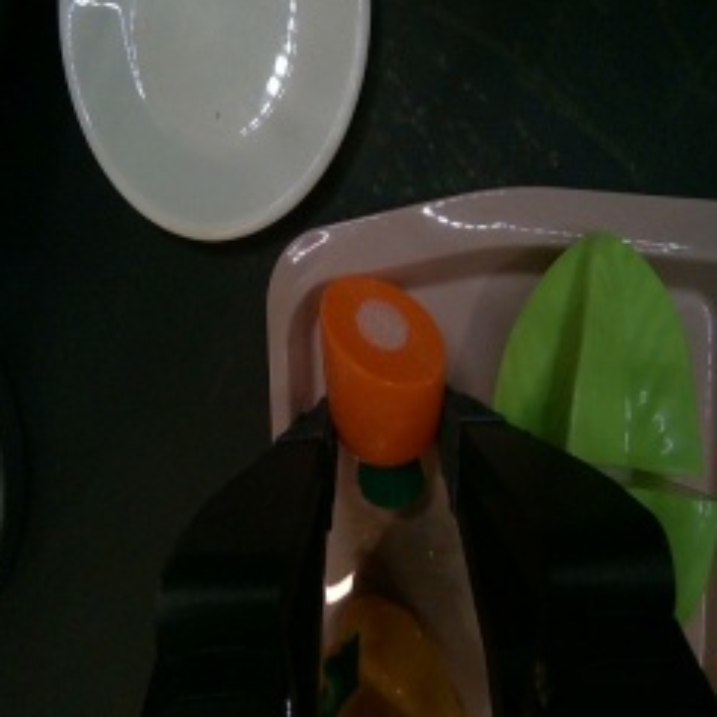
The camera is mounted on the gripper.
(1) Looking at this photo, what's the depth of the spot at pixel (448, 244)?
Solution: About 136 mm
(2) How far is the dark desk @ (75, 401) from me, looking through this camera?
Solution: About 171 mm
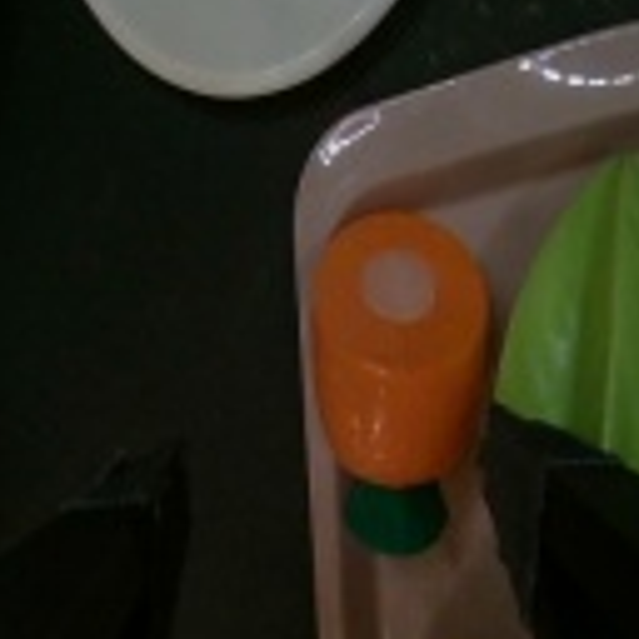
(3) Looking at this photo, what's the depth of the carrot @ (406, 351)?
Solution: About 150 mm
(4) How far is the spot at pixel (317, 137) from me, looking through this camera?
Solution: About 178 mm
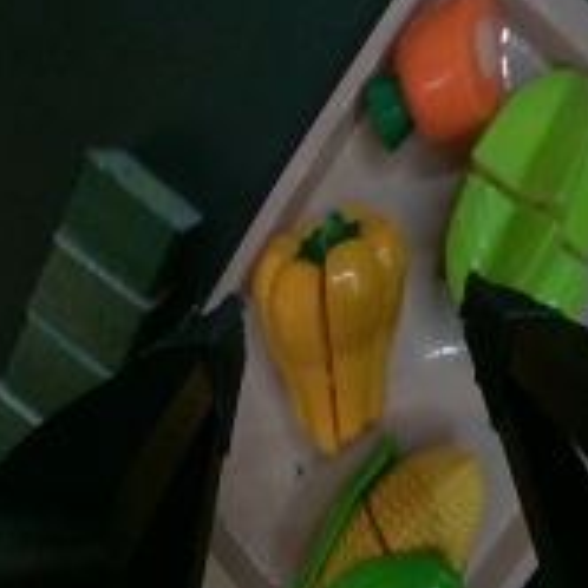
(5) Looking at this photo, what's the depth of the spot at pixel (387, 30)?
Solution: About 191 mm
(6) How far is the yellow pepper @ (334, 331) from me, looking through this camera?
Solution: About 172 mm
